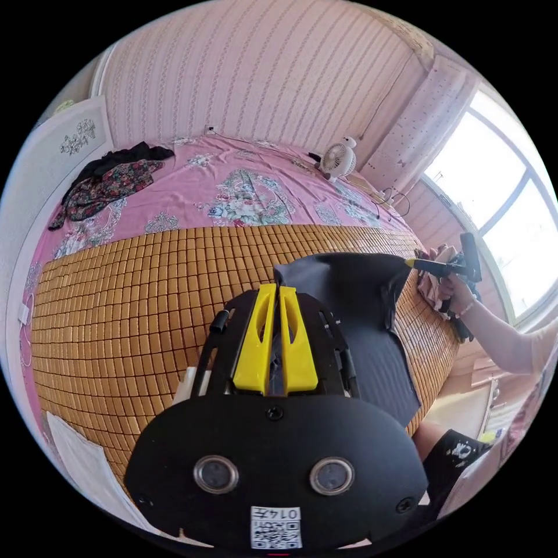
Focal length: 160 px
From the camera's viewpoint, the closer of point (x=195, y=272) and point (x=229, y=417) is point (x=229, y=417).
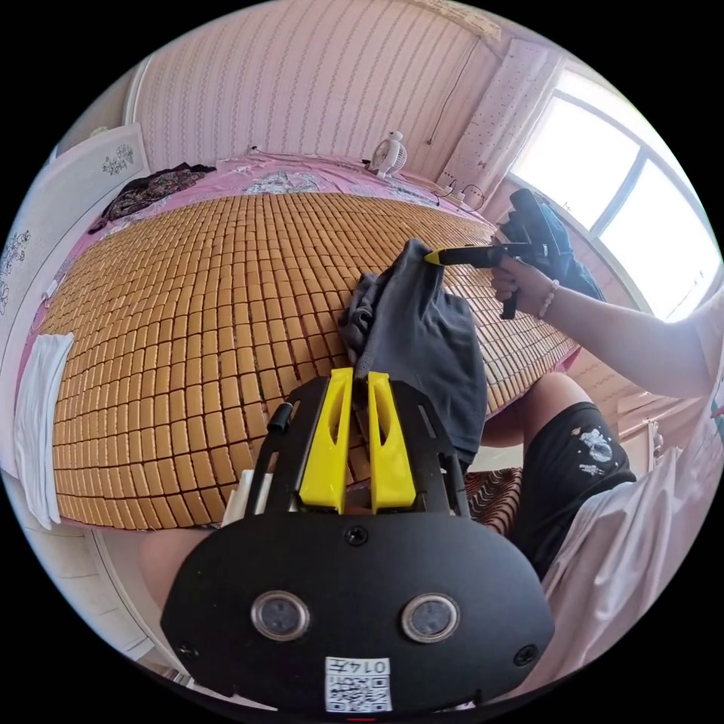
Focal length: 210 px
From the camera's viewpoint, the closer of point (x=291, y=242) and point (x=324, y=451) is point (x=324, y=451).
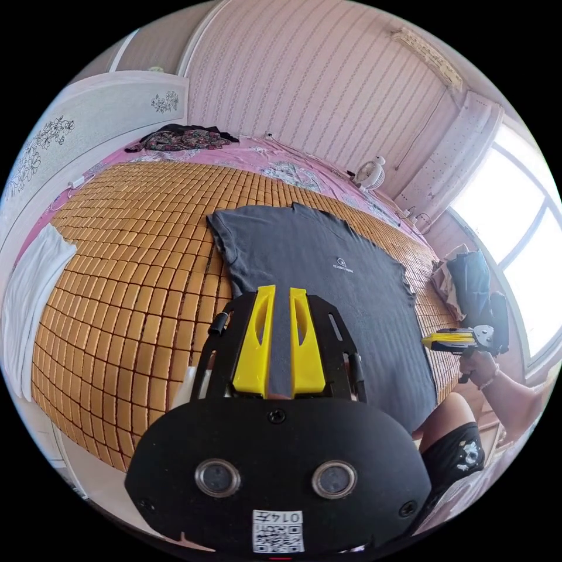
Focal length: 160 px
From the camera's viewpoint, the closer of point (x=393, y=268) and point (x=403, y=219) is point (x=393, y=268).
